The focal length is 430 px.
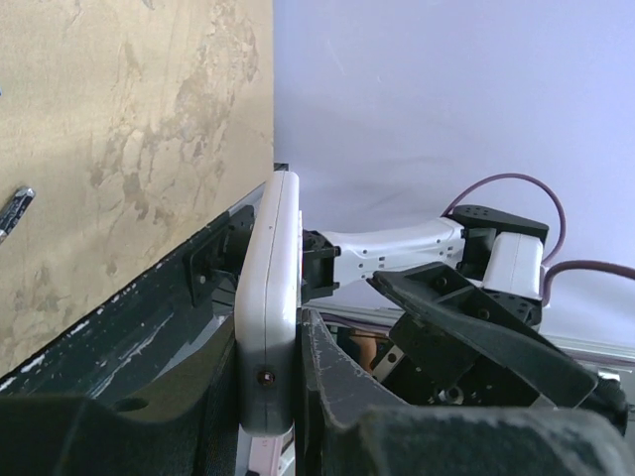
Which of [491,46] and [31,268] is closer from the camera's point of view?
[31,268]

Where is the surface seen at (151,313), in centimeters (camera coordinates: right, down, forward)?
(-16.9, 7.7, 42.4)

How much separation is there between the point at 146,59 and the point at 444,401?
14.38 inches

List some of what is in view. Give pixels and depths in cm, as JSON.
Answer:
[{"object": "table", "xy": [118, 119], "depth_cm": 34.8}]

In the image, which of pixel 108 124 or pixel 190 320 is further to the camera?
pixel 190 320

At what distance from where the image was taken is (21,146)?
0.261 m

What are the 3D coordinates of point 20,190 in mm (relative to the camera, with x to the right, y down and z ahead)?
(-187, -30, 258)

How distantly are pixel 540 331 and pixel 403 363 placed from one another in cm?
67.2

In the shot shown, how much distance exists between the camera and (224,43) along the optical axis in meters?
0.521

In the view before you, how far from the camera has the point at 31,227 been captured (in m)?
0.275

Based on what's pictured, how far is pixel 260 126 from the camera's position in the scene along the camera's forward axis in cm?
68.1

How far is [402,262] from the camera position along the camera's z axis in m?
0.538

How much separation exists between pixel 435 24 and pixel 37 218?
0.628 m

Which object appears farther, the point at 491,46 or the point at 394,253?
the point at 491,46

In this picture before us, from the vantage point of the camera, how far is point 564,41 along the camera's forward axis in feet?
2.106

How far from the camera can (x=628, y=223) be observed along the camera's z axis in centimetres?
72.1

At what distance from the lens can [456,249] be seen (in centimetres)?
54.4

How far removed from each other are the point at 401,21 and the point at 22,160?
60.2 cm
